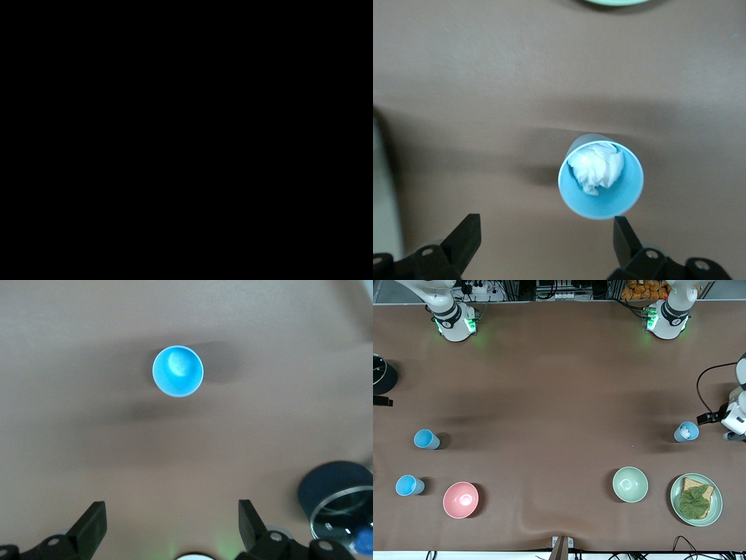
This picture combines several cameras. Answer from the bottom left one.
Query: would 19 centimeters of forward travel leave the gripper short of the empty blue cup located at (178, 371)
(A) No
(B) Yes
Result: (B)
